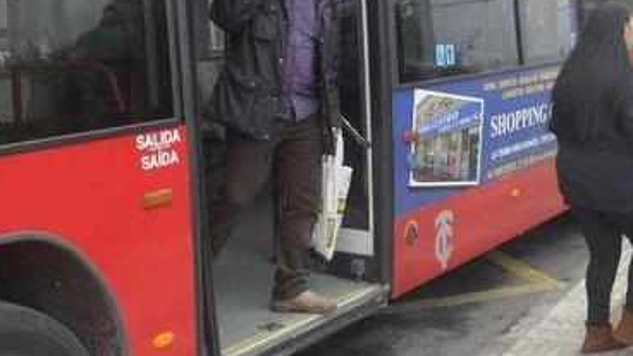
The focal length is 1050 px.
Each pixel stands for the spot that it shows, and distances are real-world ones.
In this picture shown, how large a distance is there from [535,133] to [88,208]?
3.98 metres

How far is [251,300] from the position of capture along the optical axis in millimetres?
5175

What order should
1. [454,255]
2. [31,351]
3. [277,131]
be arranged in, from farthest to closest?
1. [454,255]
2. [277,131]
3. [31,351]

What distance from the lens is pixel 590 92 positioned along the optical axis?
4.72m

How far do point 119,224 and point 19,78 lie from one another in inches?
23.7

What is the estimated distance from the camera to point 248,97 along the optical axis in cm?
453

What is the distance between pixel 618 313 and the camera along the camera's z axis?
5925mm

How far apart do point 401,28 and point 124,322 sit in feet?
7.57

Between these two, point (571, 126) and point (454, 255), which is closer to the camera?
point (571, 126)

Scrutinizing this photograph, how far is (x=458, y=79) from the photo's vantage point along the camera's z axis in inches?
229

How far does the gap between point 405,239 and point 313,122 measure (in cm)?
86

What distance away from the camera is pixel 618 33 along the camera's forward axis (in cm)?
470

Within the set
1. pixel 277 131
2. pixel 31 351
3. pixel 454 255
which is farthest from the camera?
pixel 454 255

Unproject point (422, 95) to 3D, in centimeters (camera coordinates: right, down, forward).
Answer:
(55, -43, 545)

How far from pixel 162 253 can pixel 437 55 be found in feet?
7.75

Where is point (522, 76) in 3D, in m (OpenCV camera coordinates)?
(1.31, -0.64, 6.57)

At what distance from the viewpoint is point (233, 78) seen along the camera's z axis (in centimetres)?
454

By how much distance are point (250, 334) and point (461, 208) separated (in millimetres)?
1751

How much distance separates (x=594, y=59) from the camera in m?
4.75

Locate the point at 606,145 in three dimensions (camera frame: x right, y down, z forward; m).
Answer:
(1.35, -0.15, 4.80)

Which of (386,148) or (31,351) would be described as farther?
(386,148)

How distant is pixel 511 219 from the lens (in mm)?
6557
